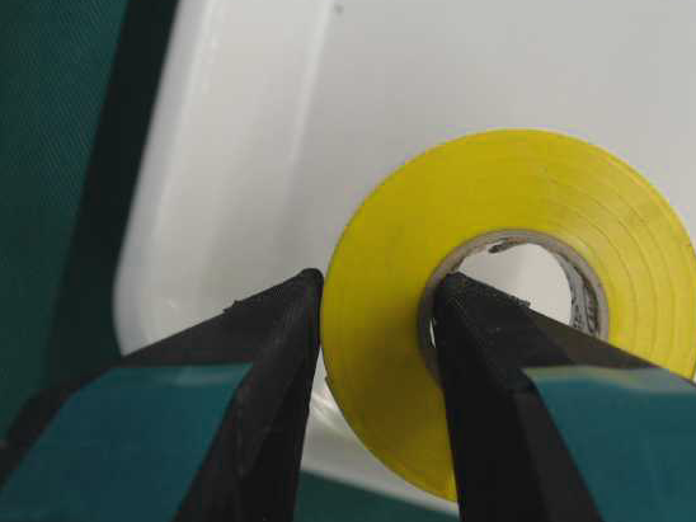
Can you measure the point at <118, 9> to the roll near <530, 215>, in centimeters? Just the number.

15.6

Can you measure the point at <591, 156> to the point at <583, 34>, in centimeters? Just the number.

8.7

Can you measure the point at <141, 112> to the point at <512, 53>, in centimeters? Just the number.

10.8

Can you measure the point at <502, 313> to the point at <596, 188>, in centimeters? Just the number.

3.5

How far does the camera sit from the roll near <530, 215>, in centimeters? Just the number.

14.2

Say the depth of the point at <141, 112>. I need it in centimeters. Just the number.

23.9

